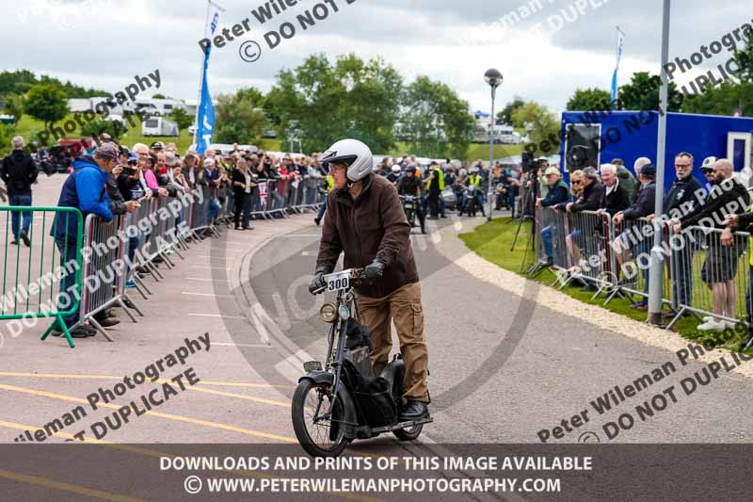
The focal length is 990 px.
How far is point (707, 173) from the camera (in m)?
12.539
